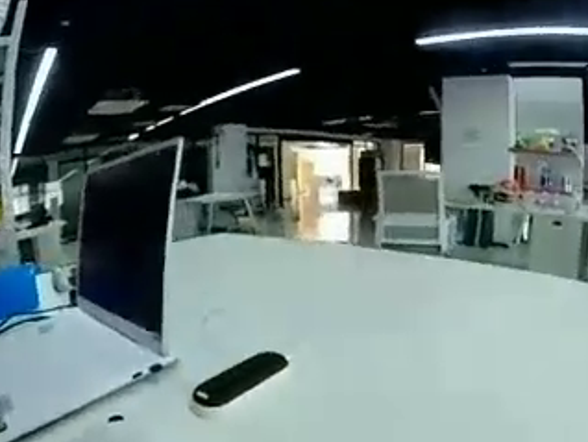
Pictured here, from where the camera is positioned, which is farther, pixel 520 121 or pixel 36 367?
pixel 520 121

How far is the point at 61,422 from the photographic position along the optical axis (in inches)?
12.03

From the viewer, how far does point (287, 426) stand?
0.989 feet

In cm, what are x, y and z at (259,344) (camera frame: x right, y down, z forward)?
(-4.6, 15.4, 47.3)

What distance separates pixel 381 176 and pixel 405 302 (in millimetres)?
2015

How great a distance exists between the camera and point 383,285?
713mm

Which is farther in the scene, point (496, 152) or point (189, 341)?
point (496, 152)

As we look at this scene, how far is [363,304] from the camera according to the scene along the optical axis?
613 mm

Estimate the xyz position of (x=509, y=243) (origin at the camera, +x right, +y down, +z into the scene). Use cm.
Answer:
(261.1, 18.7, 426.2)

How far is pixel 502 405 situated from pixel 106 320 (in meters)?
0.538

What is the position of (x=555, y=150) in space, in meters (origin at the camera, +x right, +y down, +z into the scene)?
(2.308, -0.766, 2.953)

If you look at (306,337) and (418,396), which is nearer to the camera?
(418,396)

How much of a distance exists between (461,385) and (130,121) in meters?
5.989

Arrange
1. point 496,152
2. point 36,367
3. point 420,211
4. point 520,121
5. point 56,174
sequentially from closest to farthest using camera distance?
point 36,367, point 420,211, point 520,121, point 496,152, point 56,174

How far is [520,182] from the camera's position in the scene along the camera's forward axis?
126.04 inches

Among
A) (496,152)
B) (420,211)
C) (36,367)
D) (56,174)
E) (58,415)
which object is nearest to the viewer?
(58,415)

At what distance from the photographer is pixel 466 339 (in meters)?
0.450

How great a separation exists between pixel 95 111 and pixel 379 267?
216.29 inches

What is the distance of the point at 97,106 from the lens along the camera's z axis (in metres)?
4.987

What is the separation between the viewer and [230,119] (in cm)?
547.3

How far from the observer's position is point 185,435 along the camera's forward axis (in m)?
0.291

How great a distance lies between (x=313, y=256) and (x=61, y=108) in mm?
5365

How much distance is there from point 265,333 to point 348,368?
145mm
